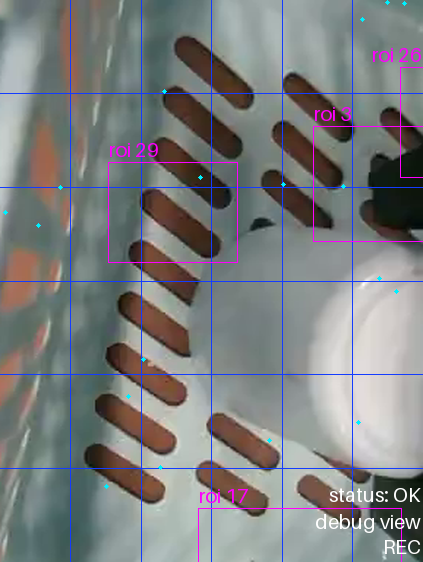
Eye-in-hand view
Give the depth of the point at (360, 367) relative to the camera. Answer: approx. 11.5 centimetres
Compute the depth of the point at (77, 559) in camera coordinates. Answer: approx. 19.2 centimetres
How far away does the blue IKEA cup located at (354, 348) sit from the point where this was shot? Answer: approx. 11.5 centimetres
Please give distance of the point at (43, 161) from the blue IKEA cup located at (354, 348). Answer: approx. 7.0 centimetres
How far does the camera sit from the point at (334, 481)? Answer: approx. 22.1 centimetres
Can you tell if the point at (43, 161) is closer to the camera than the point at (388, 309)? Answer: yes
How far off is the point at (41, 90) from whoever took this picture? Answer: approx. 6.7 centimetres
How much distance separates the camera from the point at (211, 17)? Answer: approx. 20.1 centimetres
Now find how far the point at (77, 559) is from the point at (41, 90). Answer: approx. 17.5 centimetres
